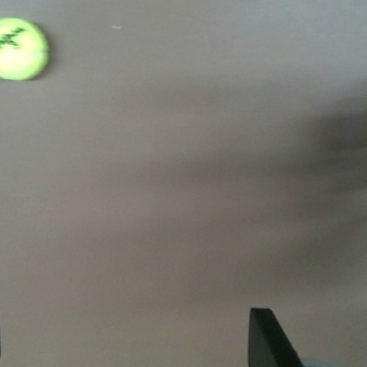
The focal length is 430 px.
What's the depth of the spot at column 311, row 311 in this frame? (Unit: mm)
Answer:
Estimated at 704 millimeters.
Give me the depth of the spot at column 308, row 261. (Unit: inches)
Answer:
The depth is 27 inches.
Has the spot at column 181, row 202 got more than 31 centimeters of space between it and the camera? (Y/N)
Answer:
Y.
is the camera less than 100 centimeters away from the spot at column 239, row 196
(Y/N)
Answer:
Y.
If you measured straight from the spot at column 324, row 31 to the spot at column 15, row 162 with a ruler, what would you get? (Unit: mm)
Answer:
It comes to 442 millimeters.
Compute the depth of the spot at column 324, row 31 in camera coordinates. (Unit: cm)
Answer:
The camera is 57 centimeters from the spot at column 324, row 31.
